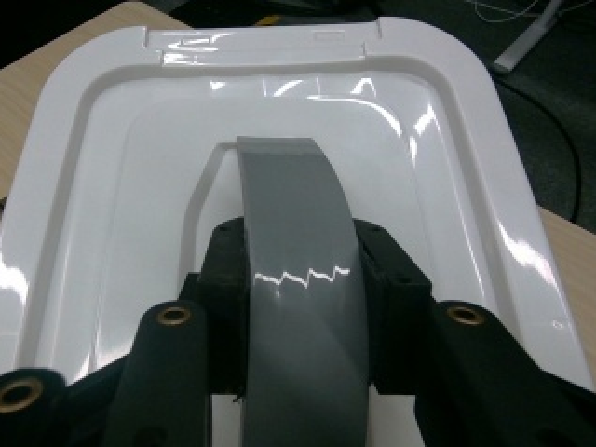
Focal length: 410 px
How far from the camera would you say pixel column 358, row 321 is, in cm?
7.6 cm
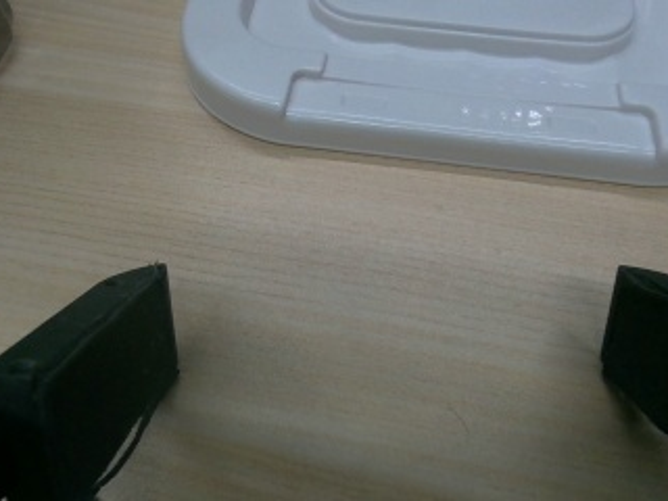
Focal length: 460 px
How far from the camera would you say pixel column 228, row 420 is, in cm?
9.2 cm
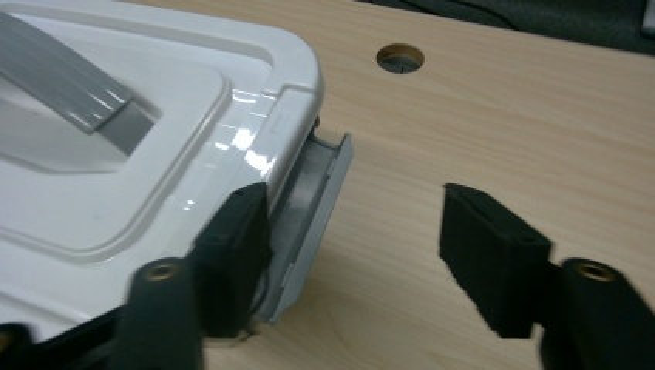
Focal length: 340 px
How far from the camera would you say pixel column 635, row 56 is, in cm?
32.9 cm
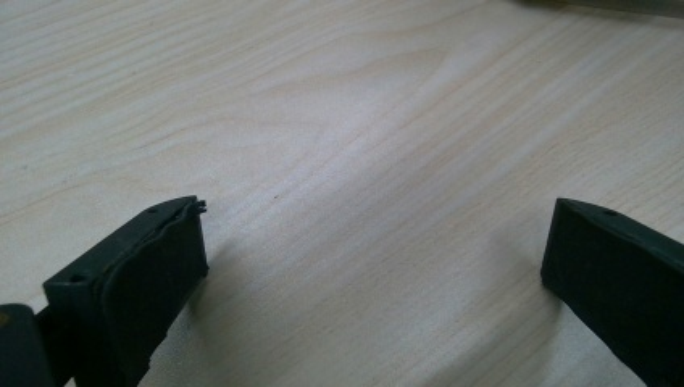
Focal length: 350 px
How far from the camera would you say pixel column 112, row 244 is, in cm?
6.5 cm
